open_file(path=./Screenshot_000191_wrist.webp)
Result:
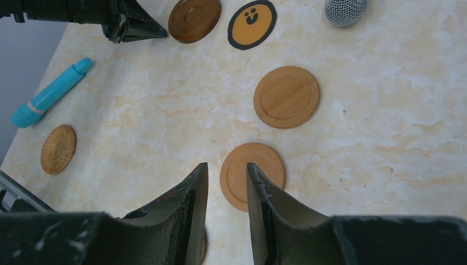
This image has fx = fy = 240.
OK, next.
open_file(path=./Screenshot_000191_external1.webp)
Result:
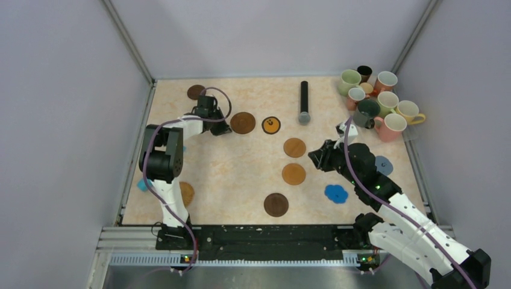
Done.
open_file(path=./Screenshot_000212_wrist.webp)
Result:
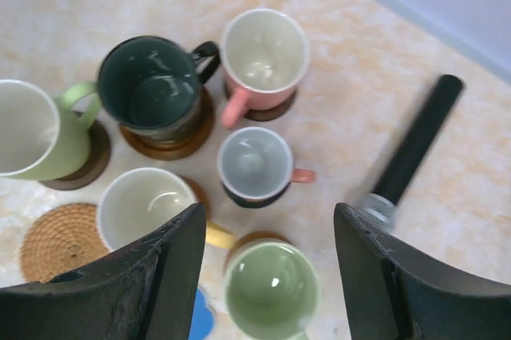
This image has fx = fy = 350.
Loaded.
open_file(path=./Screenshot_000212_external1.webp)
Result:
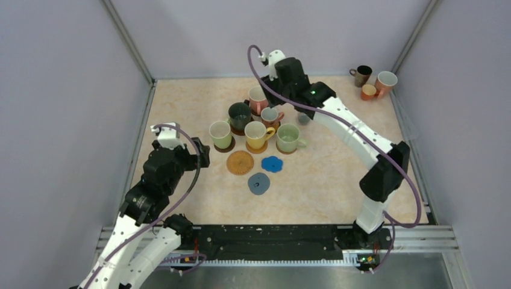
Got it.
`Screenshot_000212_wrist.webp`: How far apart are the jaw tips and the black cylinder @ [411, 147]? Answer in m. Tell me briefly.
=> Something like 0.308 meters.
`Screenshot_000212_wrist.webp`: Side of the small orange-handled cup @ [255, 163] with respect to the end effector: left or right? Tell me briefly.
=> I'm going with left.
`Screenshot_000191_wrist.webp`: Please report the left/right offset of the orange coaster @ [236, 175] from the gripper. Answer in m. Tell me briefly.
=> Close to 0.008 meters to the right.
